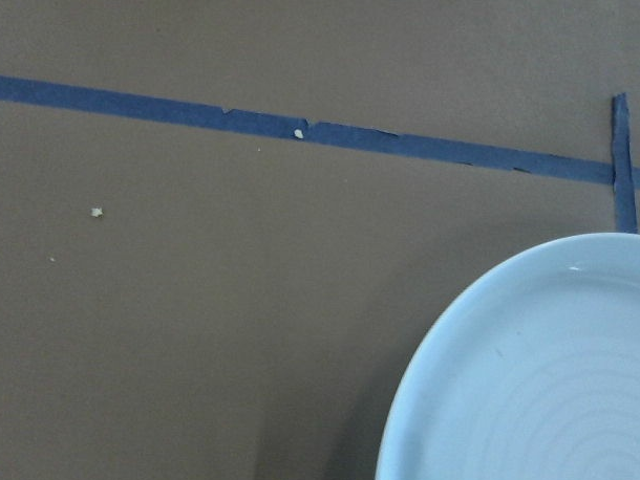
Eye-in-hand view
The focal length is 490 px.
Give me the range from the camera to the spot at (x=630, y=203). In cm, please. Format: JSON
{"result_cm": 20.2}

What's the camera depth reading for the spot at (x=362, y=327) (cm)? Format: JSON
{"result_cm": 17.3}

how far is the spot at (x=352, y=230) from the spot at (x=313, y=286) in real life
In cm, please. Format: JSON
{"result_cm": 2.6}

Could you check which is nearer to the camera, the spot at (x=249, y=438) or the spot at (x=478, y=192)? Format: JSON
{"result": "spot at (x=249, y=438)"}

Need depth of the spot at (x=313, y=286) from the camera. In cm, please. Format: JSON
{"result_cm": 17.4}

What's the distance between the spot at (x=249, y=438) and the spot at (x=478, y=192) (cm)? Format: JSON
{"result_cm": 12.5}

